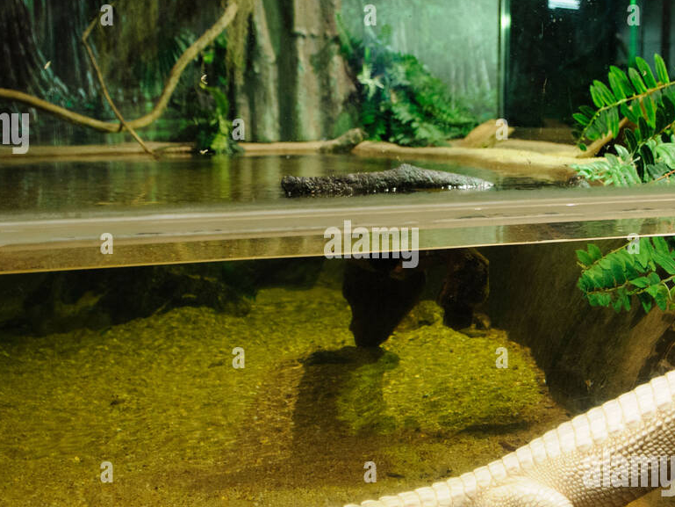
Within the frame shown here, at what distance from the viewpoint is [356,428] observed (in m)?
1.17

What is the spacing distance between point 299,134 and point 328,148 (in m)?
0.35

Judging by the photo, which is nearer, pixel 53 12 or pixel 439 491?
pixel 439 491

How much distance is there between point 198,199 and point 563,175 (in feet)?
4.78

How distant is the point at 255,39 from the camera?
5.22 m

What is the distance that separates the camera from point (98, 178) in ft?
10.2

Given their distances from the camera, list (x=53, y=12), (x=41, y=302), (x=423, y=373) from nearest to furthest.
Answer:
(x=41, y=302), (x=423, y=373), (x=53, y=12)

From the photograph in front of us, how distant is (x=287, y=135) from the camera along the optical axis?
207 inches

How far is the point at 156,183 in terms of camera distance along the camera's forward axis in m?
2.90

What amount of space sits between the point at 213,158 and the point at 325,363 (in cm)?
358

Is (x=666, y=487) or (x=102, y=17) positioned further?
(x=102, y=17)

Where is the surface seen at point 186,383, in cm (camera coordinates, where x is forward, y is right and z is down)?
(113, -23, 20)

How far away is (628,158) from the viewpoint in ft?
6.96

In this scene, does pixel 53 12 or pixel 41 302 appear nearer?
pixel 41 302

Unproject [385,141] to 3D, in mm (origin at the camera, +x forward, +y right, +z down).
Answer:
(5075, 332, -760)

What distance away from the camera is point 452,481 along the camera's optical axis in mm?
1249

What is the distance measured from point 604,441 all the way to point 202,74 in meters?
4.40

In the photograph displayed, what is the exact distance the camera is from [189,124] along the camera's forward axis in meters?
5.13

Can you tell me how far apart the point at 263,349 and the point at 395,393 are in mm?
227

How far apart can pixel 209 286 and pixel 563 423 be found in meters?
0.68

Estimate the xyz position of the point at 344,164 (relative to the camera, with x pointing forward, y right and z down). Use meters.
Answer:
(3.70, 0.04, -0.44)

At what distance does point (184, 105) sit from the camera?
5189 millimetres

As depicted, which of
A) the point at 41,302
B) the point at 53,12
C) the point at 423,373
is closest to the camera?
the point at 41,302
